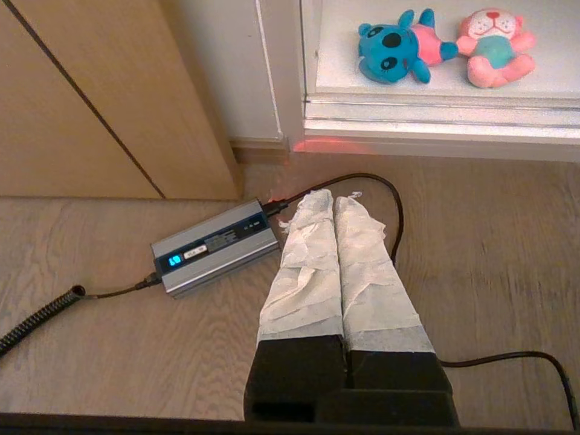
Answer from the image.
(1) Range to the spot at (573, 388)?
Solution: 26 in
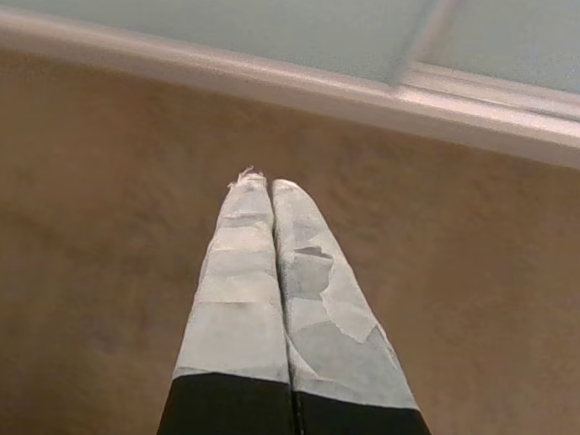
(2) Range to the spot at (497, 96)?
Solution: 30 in
